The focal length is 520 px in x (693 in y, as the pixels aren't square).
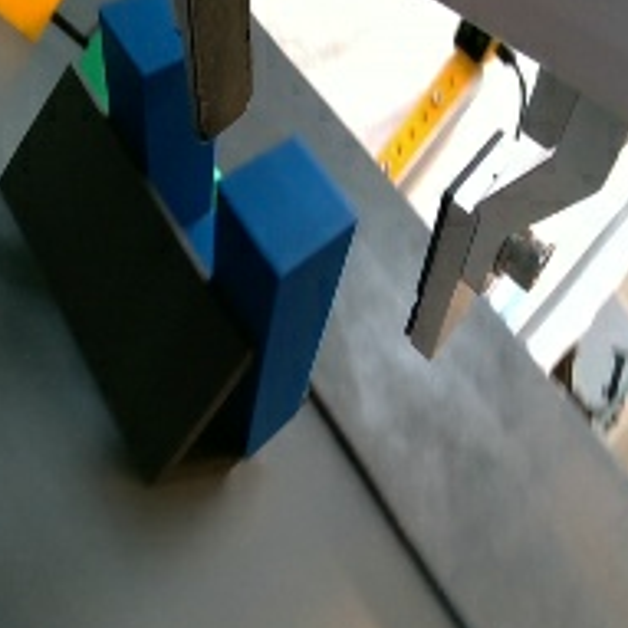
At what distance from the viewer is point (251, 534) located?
0.658 ft

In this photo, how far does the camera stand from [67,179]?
188 millimetres

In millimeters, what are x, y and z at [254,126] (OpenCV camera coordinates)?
(-59, -141, 511)

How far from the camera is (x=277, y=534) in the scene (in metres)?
0.219

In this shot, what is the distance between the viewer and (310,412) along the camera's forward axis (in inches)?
14.95

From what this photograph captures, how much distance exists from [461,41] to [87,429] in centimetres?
51.6

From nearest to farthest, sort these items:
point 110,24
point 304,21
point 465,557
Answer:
point 110,24 < point 465,557 < point 304,21

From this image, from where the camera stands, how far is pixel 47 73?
352 millimetres

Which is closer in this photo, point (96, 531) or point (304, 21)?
point (96, 531)

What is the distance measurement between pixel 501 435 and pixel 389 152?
273 millimetres

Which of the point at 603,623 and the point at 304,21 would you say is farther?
the point at 304,21

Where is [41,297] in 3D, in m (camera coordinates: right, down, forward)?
(-0.098, -0.004, 0.179)

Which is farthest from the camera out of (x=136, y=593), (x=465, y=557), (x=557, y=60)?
(x=465, y=557)

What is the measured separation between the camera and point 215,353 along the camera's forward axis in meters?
0.162

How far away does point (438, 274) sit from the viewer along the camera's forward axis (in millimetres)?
115

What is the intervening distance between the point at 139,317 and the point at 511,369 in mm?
368

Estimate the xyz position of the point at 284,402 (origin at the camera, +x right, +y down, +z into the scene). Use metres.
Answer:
(-0.012, 0.027, 0.206)

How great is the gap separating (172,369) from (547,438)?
0.364 meters

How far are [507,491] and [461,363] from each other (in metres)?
0.086

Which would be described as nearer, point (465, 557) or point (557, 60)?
point (557, 60)

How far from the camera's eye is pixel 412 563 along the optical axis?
35.7 centimetres

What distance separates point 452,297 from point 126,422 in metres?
0.112

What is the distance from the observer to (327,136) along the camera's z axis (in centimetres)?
53.3
